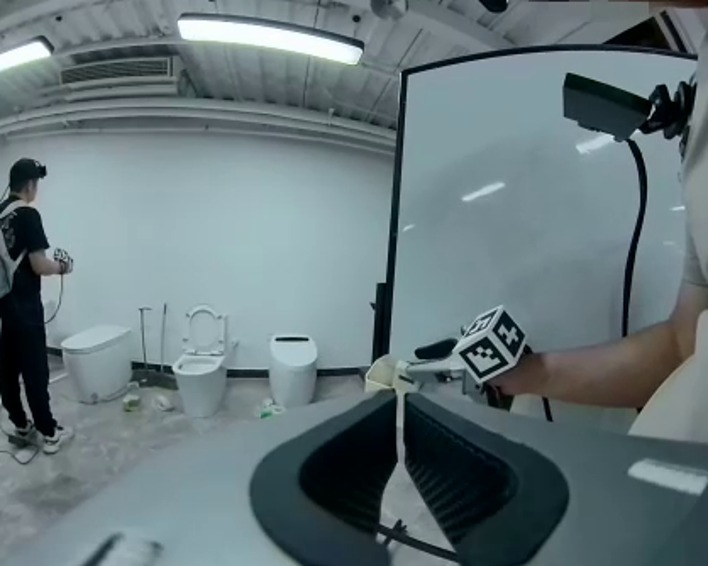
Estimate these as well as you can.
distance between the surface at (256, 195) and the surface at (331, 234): 87.9cm.
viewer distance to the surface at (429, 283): 52.3cm.
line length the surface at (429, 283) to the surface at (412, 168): 26.8cm.
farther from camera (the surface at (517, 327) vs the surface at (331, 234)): The surface at (331, 234).
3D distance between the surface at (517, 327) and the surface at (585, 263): 20.3cm.
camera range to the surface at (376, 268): 290.8cm.
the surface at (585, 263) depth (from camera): 34.4cm.
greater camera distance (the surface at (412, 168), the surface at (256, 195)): The surface at (256, 195).
